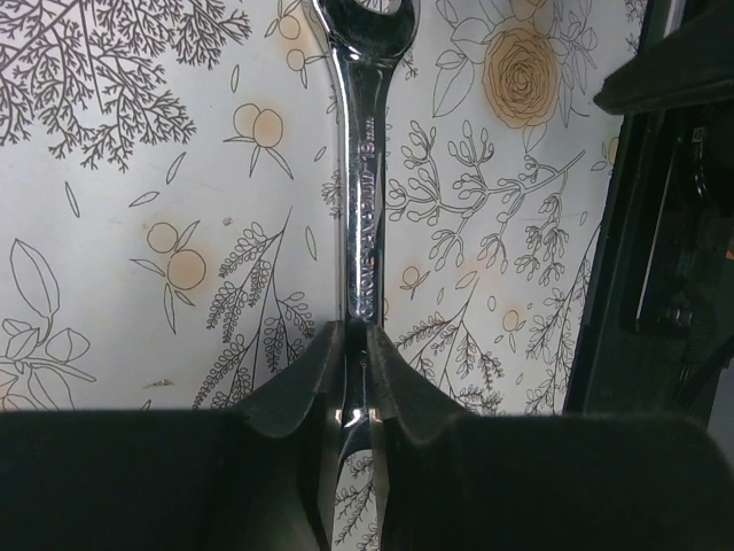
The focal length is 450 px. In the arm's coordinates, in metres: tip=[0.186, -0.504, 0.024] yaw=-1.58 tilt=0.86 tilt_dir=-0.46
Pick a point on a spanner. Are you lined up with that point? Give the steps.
Spanner: pixel (368, 40)
Going straight down, the gripper lands at: (352, 333)
Offset right in the image ~ 0.004 m
Offset up in the image ~ 0.092 m
Image right, in the arm's axes = (cos(yaw), sin(yaw)) = (cos(-1.58), sin(-1.58)) = (-0.009, -1.000)
Image up, in the arm's axes = (-sin(yaw), cos(yaw)) = (1.000, -0.009)
Move = offset right * image right + offset up * image up = 0.004 * (-0.009, -1.000) + 0.092 * (1.000, -0.009) = (0.092, -0.005) m
Goal = tip + move = (0.186, -0.504) + (0.092, -0.005) = (0.278, -0.509) m
Distance to move = sqrt(0.092**2 + (-0.005)**2) = 0.092 m
Lined up (within 0.02 m)? 0.092 >= 0.02, so no
